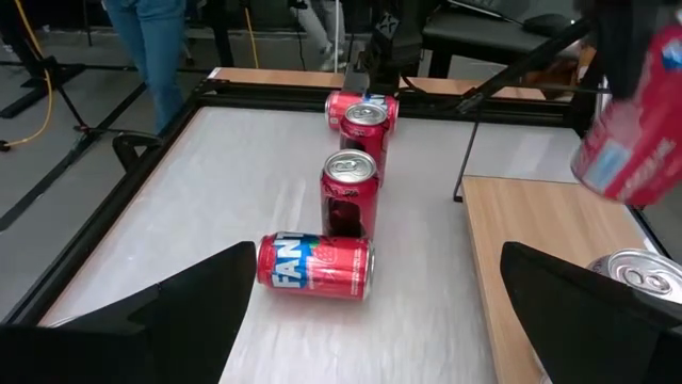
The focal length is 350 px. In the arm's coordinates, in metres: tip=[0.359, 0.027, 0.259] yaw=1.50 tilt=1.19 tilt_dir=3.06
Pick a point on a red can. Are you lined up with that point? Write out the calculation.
Red can: pixel (637, 121)
Spot straight below the gripper: below the image
Offset right in the image ≈ 0.180 m
Offset up in the image ≈ 0.128 m
Image right, in the arm's axes = (cos(yaw), sin(yaw)) = (cos(1.50), sin(1.50)) = (0.071, 0.997)
Image up, in the arm's axes = (-sin(yaw), cos(yaw)) = (-0.997, 0.071)
Move = offset right · image right + offset up · image up = 0.180 · (0.071, 0.997) + 0.128 · (-0.997, 0.071) = (-0.115, 0.189) m
Target = tip + move = (0.359, 0.027) + (-0.115, 0.189) = (0.244, 0.216) m
Length of the move = √((-0.115)² + 0.189²) = 0.221 m
Lined up (within 0.02 m)? 0.221 ≥ 0.02, so no
